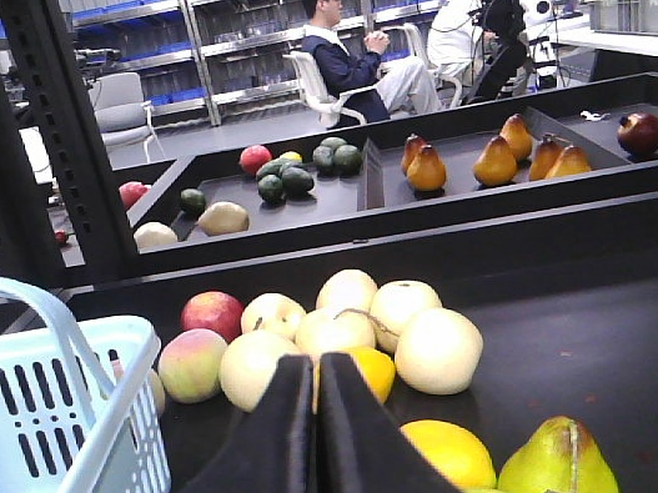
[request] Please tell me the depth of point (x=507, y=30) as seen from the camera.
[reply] Approx. 2.343m
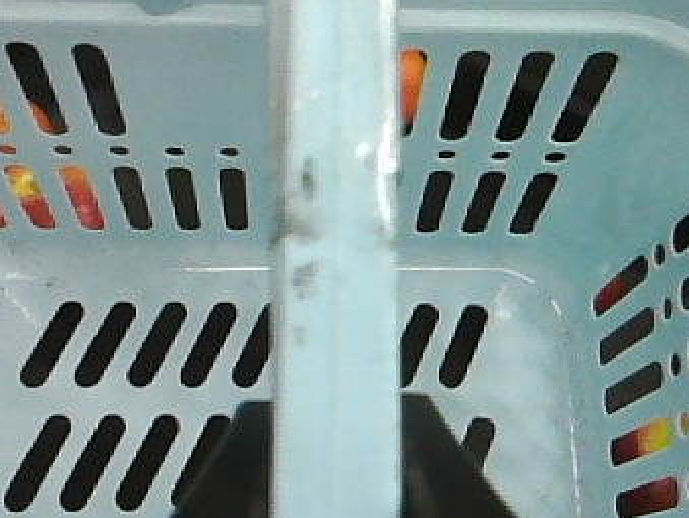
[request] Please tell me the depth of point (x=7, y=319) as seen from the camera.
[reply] Approx. 0.353m
